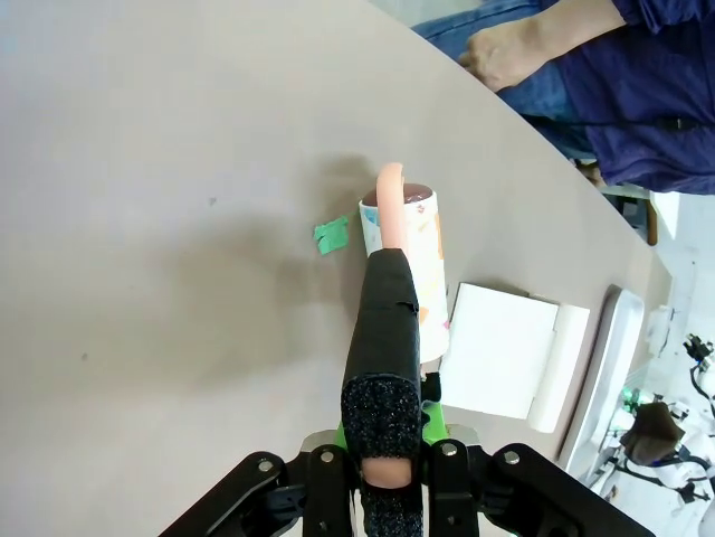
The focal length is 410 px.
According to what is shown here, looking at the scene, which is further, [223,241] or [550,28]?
[550,28]

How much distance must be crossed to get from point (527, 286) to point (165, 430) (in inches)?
13.98

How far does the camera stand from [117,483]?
172 mm

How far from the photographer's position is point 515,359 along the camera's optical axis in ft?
1.016

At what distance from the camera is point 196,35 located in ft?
0.526

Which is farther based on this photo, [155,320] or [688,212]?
[688,212]

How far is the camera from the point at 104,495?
16.7 cm

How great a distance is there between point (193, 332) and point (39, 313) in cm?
7.9

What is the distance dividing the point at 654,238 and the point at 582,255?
11.011 ft

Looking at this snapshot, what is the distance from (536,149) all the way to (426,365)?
0.790 ft

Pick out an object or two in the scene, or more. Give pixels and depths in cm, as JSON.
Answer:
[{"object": "green scrap", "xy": [332, 235], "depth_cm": 23.3}]

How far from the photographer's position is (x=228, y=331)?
203 millimetres

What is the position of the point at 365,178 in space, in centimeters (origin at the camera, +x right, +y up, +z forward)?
(0.4, 5.8, 24.1)

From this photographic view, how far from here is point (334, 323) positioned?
0.810ft

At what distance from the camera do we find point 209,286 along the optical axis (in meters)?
0.192

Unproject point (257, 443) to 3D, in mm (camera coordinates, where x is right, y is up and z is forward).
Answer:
(-62, -102, 226)

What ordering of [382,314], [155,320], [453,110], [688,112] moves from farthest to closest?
[688,112] → [453,110] → [155,320] → [382,314]

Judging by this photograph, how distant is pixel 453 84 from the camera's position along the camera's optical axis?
10.88 inches
